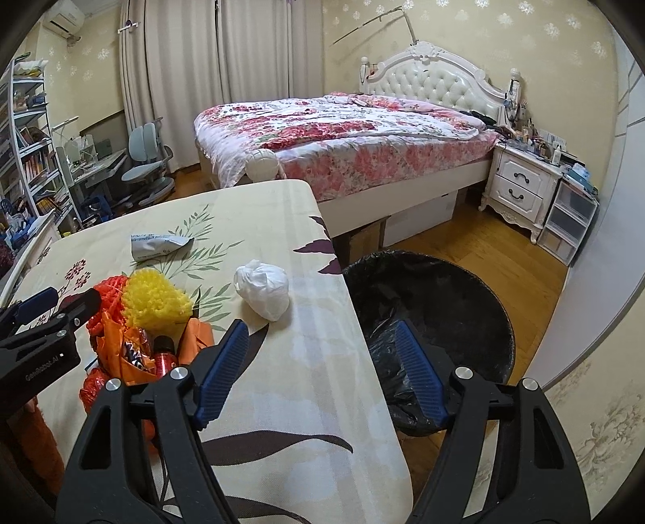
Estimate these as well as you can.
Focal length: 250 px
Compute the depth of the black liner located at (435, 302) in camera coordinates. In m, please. 0.370 m
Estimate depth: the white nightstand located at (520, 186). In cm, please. 123.2 cm
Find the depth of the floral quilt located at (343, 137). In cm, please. 78.9 cm
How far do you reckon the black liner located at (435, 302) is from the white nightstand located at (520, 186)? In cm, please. 154.8 cm
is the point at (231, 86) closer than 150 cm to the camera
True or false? False
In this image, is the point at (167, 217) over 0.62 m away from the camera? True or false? False
